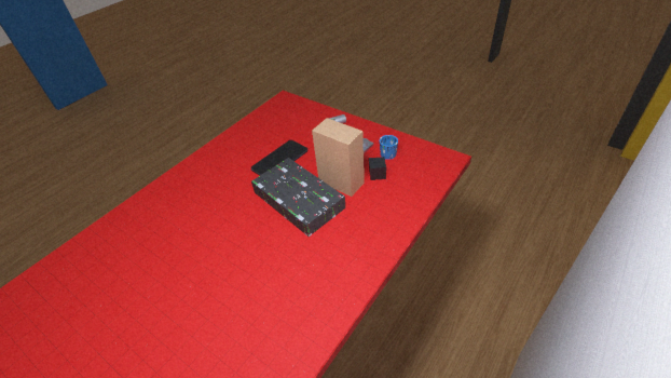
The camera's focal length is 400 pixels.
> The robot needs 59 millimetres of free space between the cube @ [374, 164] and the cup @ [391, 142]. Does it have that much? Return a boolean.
false
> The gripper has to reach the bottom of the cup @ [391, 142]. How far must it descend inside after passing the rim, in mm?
43 millimetres
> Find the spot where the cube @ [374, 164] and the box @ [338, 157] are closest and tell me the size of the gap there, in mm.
18 millimetres
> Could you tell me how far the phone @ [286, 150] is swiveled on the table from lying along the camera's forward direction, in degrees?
45°
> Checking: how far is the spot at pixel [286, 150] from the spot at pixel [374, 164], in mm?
268 millimetres
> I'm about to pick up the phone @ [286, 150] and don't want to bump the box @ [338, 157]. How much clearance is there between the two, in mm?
103 millimetres
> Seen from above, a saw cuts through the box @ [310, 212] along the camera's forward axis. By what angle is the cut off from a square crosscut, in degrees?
46°
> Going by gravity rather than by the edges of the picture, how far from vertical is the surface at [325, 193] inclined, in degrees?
90°
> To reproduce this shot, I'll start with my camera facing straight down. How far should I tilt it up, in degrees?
45°
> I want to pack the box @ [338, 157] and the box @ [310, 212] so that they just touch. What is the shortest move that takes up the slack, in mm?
18 millimetres
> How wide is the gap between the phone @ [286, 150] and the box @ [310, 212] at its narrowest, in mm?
10 millimetres
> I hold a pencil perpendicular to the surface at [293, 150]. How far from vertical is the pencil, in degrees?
1°
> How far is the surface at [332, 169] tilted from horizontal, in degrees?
90°
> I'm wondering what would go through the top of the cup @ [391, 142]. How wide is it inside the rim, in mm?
41 millimetres
